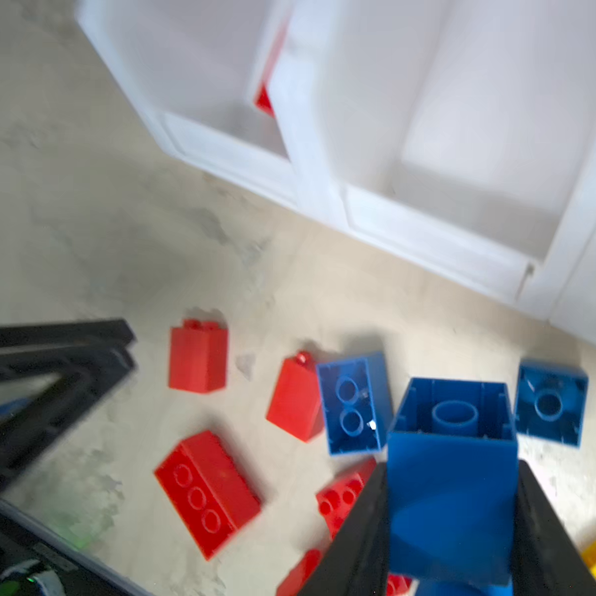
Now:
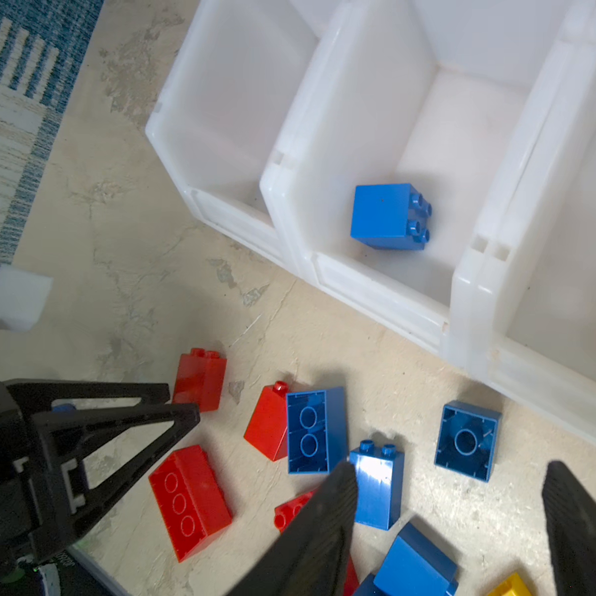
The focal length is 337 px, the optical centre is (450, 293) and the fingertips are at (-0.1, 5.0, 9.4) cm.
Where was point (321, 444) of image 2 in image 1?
[366, 420]
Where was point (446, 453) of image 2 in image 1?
[524, 418]
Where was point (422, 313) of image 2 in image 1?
[496, 254]
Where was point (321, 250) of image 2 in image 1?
[351, 181]
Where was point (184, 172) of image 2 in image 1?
[146, 88]
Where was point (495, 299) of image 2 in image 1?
out of view
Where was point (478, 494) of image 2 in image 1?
[555, 458]
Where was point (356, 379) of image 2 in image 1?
[396, 342]
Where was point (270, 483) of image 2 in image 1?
[303, 466]
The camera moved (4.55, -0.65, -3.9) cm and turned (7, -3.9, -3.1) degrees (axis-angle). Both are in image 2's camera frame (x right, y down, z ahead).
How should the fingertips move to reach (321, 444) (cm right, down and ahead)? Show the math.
In image 1: (366, 420)
Lens distortion: small
With the camera's turn undone = (366, 420) rotated by (-7, 3.9, 3.1) degrees = (378, 463)
Shift in x = 378 - 321 = 57 px
Pixels from centre = 378 - 450 = -72 px
Depth = (focal length * move right - pixels from centre * move ahead) / shift = (337 * 4.55 - (-72) * (-3.9)) / 57 = (1533.35 - 280.8) / 57 = 1252.55 / 57 = 22.0 cm
Right of the camera: about -8.4 cm
Down from the camera: about 9.2 cm
Offset = (right, down, depth) - fingertips = (-8.4, 9.2, 22.0) - (-0.1, 5.0, 9.4) = (-8.3, 4.2, 12.6) cm
Would closing now pinch that exact spot? no
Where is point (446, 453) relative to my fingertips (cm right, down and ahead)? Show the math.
In image 1: (524, 418)
Lens distortion: small
With the camera's turn undone = (524, 418) rotated by (-7, 3.9, 3.1) degrees = (545, 475)
Shift in x = 545 - 446 = 99 px
Pixels from centre = 545 - 450 = 95 px
Depth = (focal length * move right - pixels from centre * move ahead) / shift = (337 * 4.55 - 95 * (-3.9)) / 99 = (1533.35 - (-370.5)) / 99 = 1903.85 / 99 = 19.2 cm
Right of the camera: about -0.3 cm
Down from the camera: about 8.5 cm
Offset = (right, down, depth) - fingertips = (-0.3, 8.5, 19.2) - (-0.1, 5.0, 9.4) = (-0.2, 3.5, 9.8) cm
Would closing now pinch that exact spot? no
